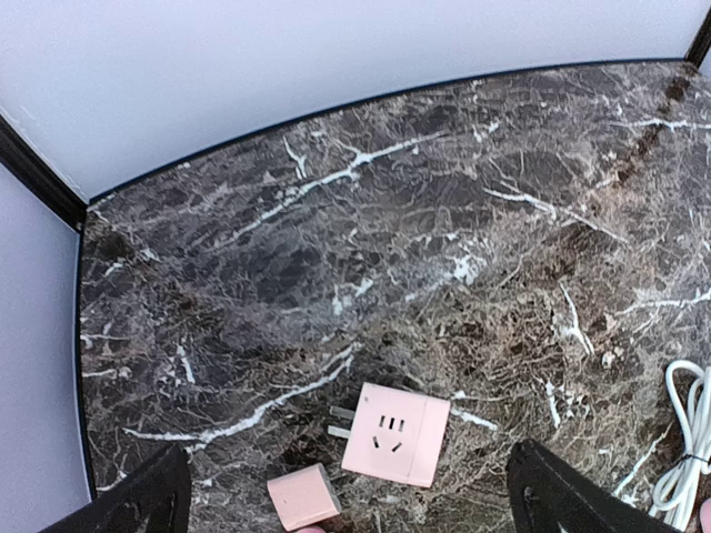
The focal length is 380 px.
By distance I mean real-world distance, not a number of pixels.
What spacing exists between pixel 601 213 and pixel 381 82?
1.018ft

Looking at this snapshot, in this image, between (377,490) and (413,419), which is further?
(377,490)

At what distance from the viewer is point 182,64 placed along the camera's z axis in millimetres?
351

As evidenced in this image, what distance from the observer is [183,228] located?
1.267 ft

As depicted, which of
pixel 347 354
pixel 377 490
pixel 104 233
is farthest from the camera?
pixel 104 233

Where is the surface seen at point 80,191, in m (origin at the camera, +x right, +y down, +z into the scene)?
(-0.374, -0.108, 0.440)

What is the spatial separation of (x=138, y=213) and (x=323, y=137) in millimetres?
238

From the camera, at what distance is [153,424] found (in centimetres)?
29.6

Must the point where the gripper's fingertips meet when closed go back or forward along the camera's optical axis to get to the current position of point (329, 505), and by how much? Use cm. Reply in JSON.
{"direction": "forward", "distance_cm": 14.2}

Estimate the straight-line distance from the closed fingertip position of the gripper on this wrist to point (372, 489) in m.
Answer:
0.204

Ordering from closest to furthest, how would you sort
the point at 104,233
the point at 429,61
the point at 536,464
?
the point at 536,464 → the point at 104,233 → the point at 429,61

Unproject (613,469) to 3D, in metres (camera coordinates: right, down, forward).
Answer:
(0.226, 0.170, 0.236)

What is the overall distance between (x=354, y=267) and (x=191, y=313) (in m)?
0.161

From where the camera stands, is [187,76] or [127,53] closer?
[127,53]

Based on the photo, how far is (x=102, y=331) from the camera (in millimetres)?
342

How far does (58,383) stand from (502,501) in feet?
1.480

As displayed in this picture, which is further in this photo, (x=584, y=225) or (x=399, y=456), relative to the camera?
(x=584, y=225)

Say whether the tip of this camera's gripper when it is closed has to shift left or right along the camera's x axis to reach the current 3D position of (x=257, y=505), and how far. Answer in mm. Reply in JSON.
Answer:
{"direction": "left", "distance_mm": 74}

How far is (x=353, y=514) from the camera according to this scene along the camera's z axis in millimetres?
252

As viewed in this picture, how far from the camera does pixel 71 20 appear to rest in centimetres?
25.3

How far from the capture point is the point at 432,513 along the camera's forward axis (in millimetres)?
246

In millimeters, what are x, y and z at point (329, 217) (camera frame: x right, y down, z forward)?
(-16, -50, 371)

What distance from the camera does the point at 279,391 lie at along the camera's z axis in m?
0.302

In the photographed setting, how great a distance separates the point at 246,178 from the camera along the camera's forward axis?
0.406 m

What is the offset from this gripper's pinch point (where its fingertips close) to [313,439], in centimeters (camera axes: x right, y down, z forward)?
(-2.8, 8.2, 18.9)

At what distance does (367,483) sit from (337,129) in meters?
0.367

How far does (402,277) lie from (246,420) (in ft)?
0.601
